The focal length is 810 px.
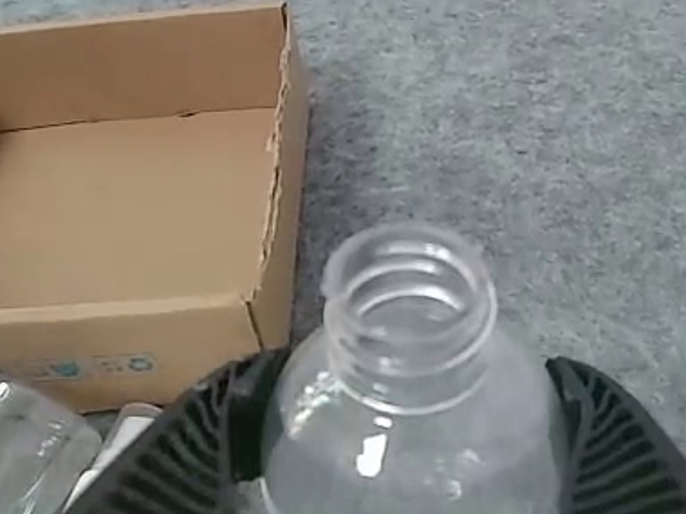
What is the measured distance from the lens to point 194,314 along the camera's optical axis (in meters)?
0.239

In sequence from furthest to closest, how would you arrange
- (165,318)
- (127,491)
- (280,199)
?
(280,199), (165,318), (127,491)

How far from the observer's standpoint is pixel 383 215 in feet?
1.066

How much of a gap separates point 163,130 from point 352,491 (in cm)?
29.5

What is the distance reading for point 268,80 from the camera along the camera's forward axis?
1.184ft

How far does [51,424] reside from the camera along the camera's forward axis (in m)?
0.254

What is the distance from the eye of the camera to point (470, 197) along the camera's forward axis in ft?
1.060

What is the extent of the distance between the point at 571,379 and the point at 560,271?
18.4cm

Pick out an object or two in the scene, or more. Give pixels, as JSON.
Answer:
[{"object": "clear plastic bottle", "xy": [407, 446]}]

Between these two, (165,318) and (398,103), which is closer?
(165,318)

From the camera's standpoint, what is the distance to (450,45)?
1.281 feet

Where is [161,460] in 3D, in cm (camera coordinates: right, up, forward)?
(-2.2, -2.4, 10.2)

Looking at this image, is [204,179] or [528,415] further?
[204,179]

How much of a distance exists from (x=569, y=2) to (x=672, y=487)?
35.1 centimetres

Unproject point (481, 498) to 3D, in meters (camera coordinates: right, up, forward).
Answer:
(0.018, -0.031, 0.107)

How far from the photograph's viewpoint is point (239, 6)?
1.108ft

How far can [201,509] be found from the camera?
0.096 m

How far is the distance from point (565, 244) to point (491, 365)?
0.204m
